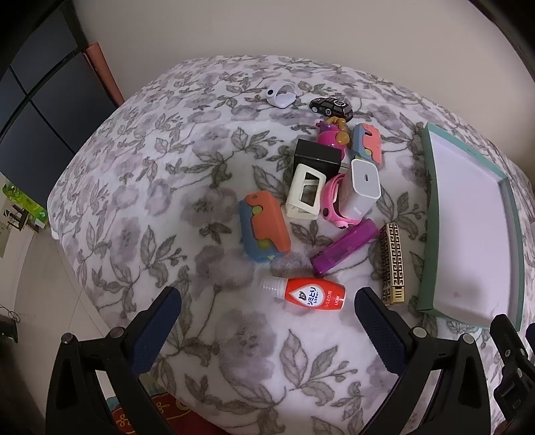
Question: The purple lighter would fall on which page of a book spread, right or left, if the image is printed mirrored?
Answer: Left

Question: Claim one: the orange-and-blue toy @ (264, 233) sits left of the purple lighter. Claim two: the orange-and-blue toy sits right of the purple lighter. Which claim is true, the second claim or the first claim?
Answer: The first claim

